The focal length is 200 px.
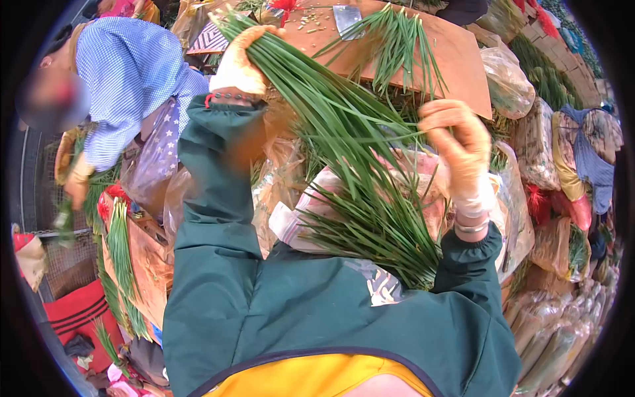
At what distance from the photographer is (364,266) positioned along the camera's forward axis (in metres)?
0.300

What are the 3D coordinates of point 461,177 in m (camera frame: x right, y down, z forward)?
(0.159, -0.022, 0.188)

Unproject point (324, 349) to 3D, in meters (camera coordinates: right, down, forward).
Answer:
(0.004, 0.131, 0.139)

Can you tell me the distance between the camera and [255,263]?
285mm

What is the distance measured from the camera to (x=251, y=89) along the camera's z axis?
21.4cm

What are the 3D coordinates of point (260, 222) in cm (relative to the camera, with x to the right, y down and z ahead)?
(-18.2, 7.6, 60.1)

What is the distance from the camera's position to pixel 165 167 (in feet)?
1.732

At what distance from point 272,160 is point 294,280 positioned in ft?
1.502

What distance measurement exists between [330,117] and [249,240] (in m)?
0.208

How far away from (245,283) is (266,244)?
409mm

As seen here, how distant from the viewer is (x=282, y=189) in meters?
0.640

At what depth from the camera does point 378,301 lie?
25.1cm

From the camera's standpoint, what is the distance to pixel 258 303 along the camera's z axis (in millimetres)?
212

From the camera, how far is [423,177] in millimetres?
387

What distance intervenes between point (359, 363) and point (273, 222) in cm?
39.8

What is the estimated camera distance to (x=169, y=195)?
22.65 inches

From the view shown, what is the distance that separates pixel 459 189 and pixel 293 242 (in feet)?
1.103
